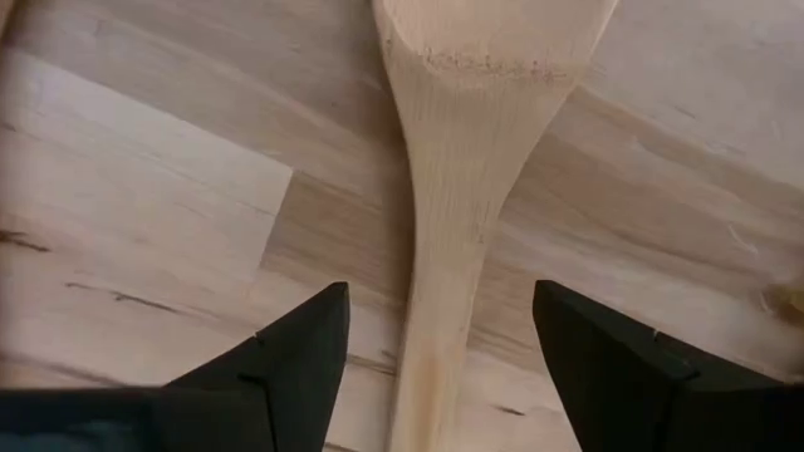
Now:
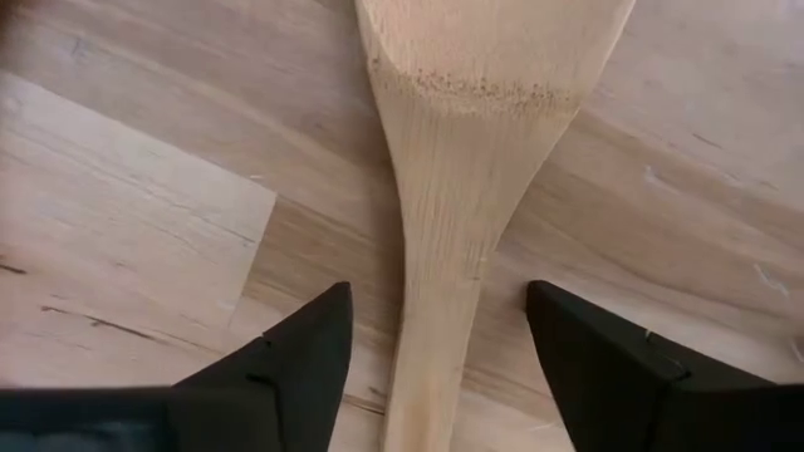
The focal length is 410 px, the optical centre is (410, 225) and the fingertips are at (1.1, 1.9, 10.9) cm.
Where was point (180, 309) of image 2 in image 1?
[200, 282]
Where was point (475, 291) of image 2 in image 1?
[479, 257]
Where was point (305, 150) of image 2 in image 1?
[320, 126]
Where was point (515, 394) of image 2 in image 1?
[513, 351]
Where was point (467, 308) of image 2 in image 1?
[472, 273]
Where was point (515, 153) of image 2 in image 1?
[517, 126]
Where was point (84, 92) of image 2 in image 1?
[106, 73]
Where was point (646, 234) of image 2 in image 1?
[633, 199]
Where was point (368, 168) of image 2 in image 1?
[379, 143]
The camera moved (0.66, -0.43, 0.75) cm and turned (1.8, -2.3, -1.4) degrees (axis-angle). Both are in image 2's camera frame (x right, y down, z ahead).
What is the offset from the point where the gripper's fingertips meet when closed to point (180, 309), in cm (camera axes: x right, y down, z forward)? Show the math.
In image 1: (200, 282)
Lens distortion: small
Without the rotation = (200, 282) rotated by (-1.8, 2.3, 1.4) degrees = (218, 289)
Disparity in x = 218 - 180 = 38 px
Pixels from centre = 218 - 410 = -192 px
Depth = (focal length * move right - pixels from centre * move ahead) / disparity = (410 * 0.66 - (-192) * 0.75) / 38 = (270.6 - (-144)) / 38 = 414.6 / 38 = 10.9 cm
Right of the camera = (x - centre x) * depth / focal length = (180 - 410) * 10.9 / 410 = -6.1 cm
Down from the camera = (y - centre y) * depth / focal length = (309 - 225) * 10.9 / 410 = 2.2 cm
Offset = (right, down, depth) - fingertips = (-6.1, 2.2, 10.9) - (1.1, 1.9, 10.9) = (-7.2, 0.3, 0.0) cm
If I closed now, would that point be between the fingertips? no
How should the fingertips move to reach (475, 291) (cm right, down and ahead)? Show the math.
In image 1: (479, 257)
Lens distortion: small
Without the rotation = (479, 257) rotated by (-1.8, 2.3, 1.4) degrees = (495, 272)
Disparity in x = 495 - 475 = 20 px
Pixels from centre = 495 - 410 = 85 px
Depth = (focal length * move right - pixels from centre * move ahead) / disparity = (410 * 0.66 - 85 * 0.75) / 20 = (270.6 - 63.75) / 20 = 206.85 / 20 = 10.3 cm
Right of the camera = (x - centre x) * depth / focal length = (475 - 410) * 10.3 / 410 = 1.6 cm
Down from the camera = (y - centre y) * depth / focal length = (291 - 225) * 10.3 / 410 = 1.7 cm
Offset = (right, down, depth) - fingertips = (1.6, 1.7, 10.3) - (1.1, 1.9, 10.9) = (0.5, -0.2, -0.6) cm
If I closed now, would that point be between the fingertips? yes
